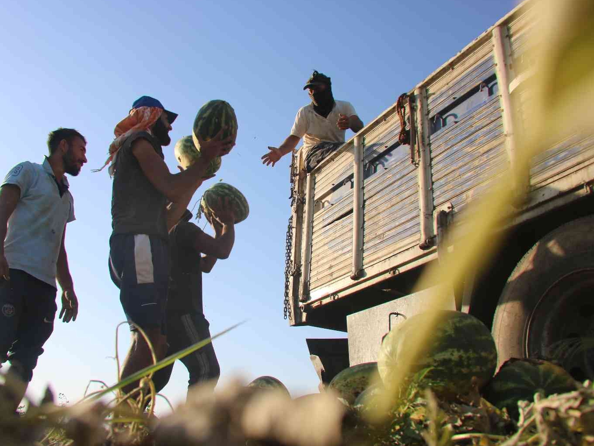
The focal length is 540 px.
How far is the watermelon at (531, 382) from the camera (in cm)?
172.6
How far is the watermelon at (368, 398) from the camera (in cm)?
170.1
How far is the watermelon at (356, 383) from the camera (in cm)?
252.9
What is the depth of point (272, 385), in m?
2.41
